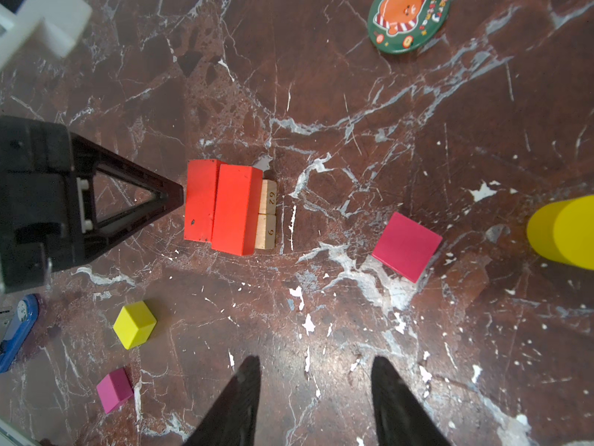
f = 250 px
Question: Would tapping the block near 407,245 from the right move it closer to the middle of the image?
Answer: Yes

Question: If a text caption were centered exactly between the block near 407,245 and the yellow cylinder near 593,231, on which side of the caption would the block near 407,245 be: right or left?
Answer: Left

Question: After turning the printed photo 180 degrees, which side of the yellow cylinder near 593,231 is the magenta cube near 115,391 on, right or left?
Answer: Right

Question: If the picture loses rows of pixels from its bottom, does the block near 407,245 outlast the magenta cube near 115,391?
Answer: Yes

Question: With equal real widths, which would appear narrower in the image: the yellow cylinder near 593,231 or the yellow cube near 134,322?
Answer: The yellow cube

